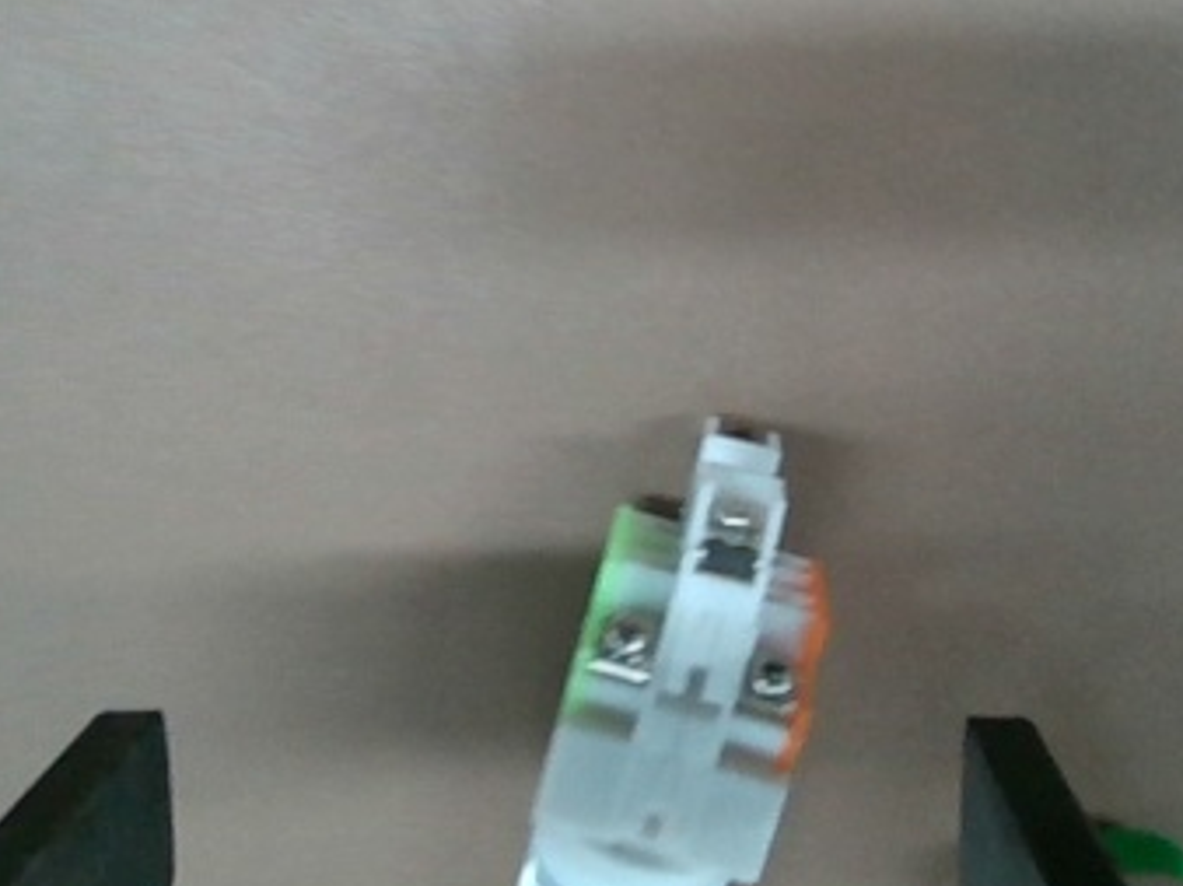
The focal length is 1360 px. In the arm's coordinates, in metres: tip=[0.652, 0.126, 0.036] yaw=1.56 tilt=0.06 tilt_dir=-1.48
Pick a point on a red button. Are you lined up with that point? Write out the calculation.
Red button: at (673, 740)
Spot straight below the gripper: (572, 769)
Error right in the picture: about 0.013 m
Error up in the picture: about 0.004 m
Picture right, in the arm's axes = (cos(yaw), sin(yaw)) = (cos(1.56), sin(1.56)) = (0.011, 1.000)
Picture up, in the arm's axes = (-sin(yaw), cos(yaw)) = (-1.000, 0.011)
Move = error right * picture right + error up * picture up = 0.013 * (0.011, 1.000) + 0.004 * (-1.000, 0.011) = (-0.004, 0.013) m
New position = tip + move = (0.652, 0.126) + (-0.004, 0.013) = (0.648, 0.139) m
Distance to move = sqrt((-0.004)^2 + 0.013^2) = 0.014 m
Lined up (within 0.02 m)? 0.014 < 0.02, so yes
